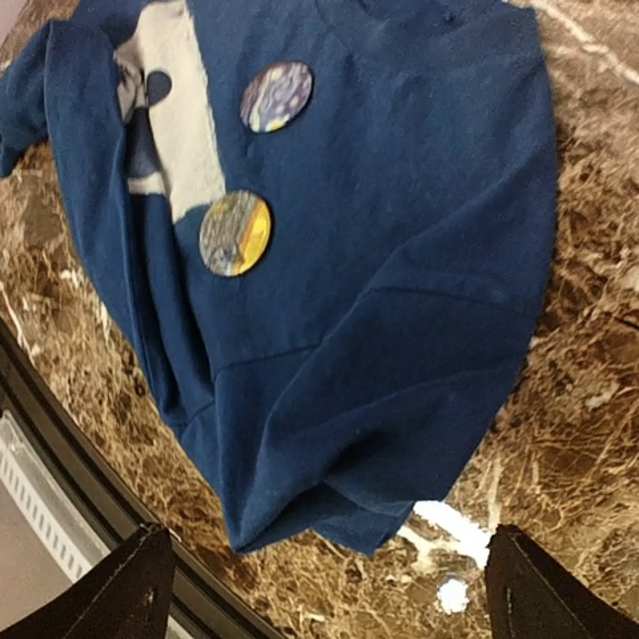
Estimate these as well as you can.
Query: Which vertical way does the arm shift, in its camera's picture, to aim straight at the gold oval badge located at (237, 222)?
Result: Up
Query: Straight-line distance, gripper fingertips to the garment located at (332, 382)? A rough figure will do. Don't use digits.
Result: Seven centimetres
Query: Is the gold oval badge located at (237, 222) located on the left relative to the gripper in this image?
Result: Yes
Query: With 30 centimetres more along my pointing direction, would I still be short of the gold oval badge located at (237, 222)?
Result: No
